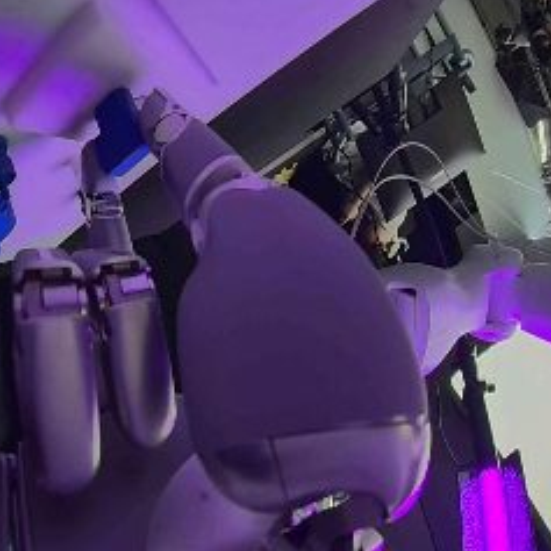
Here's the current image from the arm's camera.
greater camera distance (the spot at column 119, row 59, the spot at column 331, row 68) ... the spot at column 331, row 68
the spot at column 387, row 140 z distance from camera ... 77.0 cm
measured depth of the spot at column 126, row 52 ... 9.5 cm
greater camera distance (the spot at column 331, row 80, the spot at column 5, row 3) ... the spot at column 331, row 80
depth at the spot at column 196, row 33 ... 11.0 cm
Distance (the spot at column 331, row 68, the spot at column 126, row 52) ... 28.5 cm
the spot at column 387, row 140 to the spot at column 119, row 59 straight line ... 78.6 cm
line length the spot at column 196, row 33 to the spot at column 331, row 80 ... 30.0 cm
